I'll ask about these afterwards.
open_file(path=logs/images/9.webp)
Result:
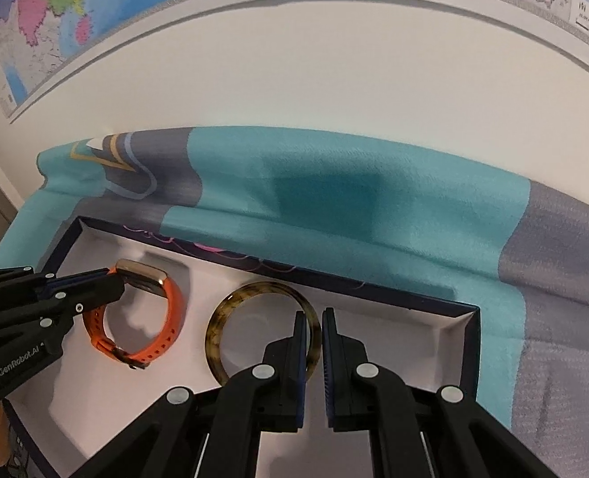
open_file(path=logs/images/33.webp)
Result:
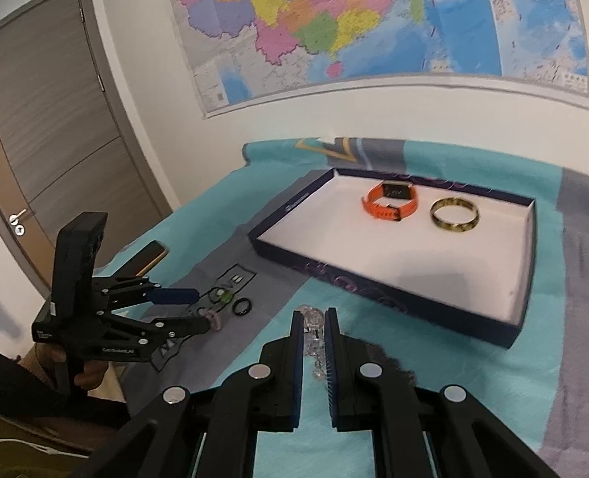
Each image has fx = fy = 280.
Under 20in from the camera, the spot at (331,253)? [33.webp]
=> Yep.
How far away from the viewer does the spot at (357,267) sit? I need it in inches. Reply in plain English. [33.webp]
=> Judging by eye, the spot at (357,267) is 10.7in from the camera.
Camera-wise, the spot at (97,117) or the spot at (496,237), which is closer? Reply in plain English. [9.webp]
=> Of the spot at (97,117) and the spot at (496,237), the shallower in depth is the spot at (496,237).
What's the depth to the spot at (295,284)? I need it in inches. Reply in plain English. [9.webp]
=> The depth of the spot at (295,284) is 5.4in.
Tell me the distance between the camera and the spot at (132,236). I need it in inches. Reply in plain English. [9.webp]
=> Measured from the camera, the spot at (132,236) is 6.6in away.
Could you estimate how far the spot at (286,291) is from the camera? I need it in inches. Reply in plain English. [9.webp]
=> The z-distance from the camera to the spot at (286,291) is 5.5in.
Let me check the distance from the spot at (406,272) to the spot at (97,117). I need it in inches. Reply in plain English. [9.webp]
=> The Euclidean distance from the spot at (406,272) to the spot at (97,117) measures 13.8in.
